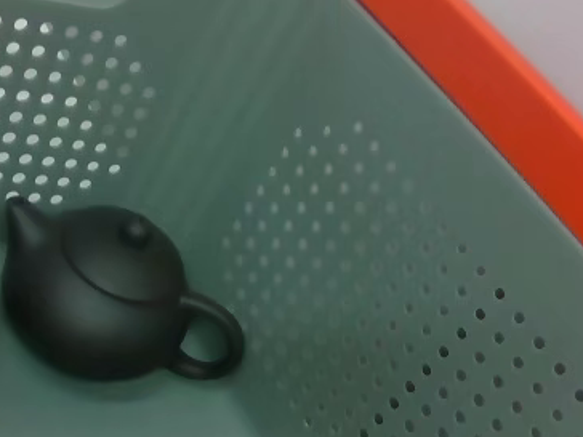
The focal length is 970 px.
Judging by the image, how wide do you think the dark clay teapot is in cm?
=> 8 centimeters
Tell me the distance from the viewpoint to the dark clay teapot. Measure in cm.
=> 38 centimeters
